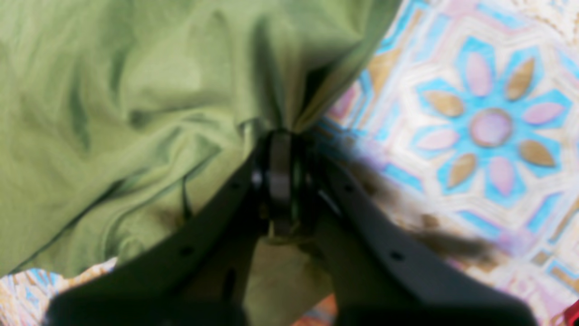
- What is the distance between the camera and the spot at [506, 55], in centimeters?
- Maybe 10.2 centimeters.
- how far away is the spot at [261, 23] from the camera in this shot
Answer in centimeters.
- That's 10.6 centimeters.
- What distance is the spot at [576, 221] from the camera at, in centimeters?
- About 10.8 centimeters from the camera.
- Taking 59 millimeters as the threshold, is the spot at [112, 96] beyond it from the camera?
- Yes.
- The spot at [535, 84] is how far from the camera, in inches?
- It's about 4.0 inches away.
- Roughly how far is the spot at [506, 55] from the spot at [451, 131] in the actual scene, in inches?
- My estimate is 1.4 inches.
